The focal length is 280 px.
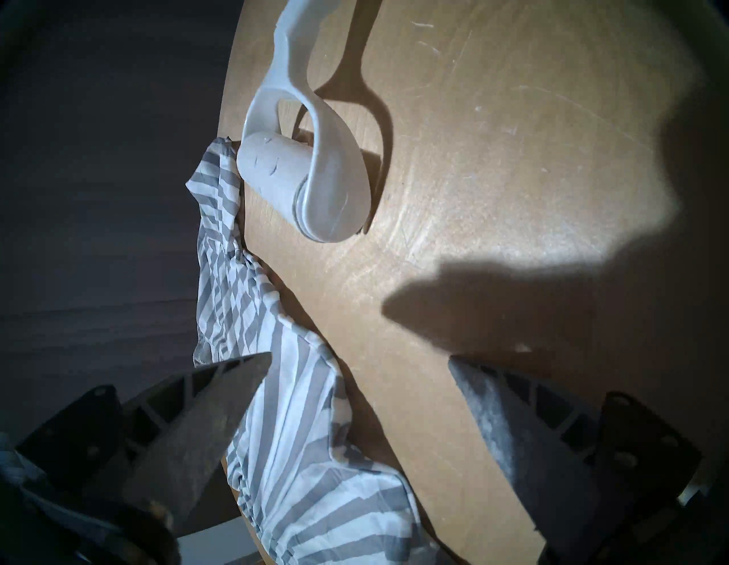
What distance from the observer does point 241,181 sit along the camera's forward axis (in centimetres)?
31.3

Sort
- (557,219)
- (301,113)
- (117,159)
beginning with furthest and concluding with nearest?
1. (117,159)
2. (301,113)
3. (557,219)

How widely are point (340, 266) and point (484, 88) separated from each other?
12.1cm

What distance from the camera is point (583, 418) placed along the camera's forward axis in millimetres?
58

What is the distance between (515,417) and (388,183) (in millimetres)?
114

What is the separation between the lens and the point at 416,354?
5.36 inches

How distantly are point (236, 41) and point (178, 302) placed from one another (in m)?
1.068

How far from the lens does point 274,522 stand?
0.307m

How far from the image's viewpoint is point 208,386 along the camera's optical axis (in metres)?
0.076

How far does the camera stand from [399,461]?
153 mm

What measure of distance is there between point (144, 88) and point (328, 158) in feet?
3.243

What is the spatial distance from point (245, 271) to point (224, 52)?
2.883 ft

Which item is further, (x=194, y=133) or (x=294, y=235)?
(x=194, y=133)

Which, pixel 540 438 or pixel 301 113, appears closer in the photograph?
pixel 540 438

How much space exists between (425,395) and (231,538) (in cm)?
169.7

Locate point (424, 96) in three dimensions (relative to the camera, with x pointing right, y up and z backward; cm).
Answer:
(2.9, 8.3, -11.7)

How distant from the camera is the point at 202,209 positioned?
378 millimetres

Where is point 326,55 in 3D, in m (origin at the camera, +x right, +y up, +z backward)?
(-0.023, 0.153, -0.170)

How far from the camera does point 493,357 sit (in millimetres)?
105

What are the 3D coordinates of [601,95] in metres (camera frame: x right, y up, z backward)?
(0.074, 0.057, -0.066)

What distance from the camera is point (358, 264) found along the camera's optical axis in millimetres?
164

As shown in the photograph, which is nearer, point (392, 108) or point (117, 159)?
point (392, 108)

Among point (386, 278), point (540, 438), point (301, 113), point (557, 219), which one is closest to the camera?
point (540, 438)
